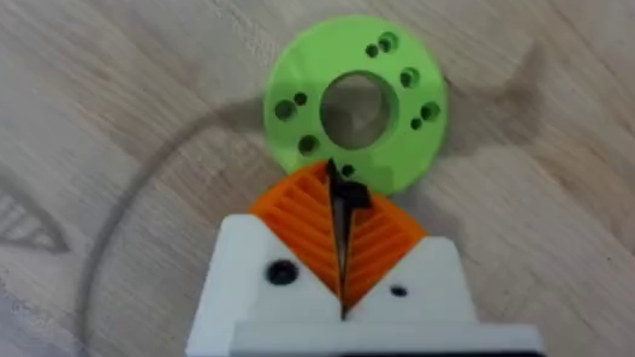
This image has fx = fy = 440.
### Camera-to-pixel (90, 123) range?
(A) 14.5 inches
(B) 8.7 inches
B

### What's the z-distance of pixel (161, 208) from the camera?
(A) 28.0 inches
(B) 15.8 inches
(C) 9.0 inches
C

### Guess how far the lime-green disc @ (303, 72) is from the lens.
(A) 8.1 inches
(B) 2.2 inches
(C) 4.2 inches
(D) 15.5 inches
A

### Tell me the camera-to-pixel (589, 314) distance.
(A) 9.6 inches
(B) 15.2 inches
A

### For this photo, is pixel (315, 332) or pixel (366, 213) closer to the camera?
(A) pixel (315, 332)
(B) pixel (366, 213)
A

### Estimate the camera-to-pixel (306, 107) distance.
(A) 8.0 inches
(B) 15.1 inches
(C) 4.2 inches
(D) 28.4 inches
A

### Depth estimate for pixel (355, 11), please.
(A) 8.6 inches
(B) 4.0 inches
A

